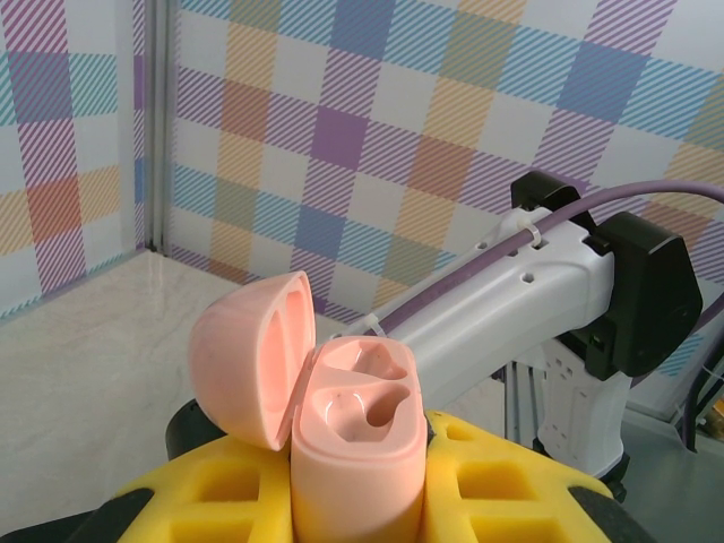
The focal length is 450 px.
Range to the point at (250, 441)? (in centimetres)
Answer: Somewhere near 6.9 centimetres.
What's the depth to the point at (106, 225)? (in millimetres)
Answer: 792 millimetres.
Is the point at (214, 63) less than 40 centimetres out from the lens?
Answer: No
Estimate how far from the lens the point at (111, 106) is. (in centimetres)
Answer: The point at (111, 106) sits about 71.6 centimetres away.
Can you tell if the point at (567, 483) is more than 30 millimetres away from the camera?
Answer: Yes
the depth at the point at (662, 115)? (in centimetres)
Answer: It's 60.4 centimetres away.
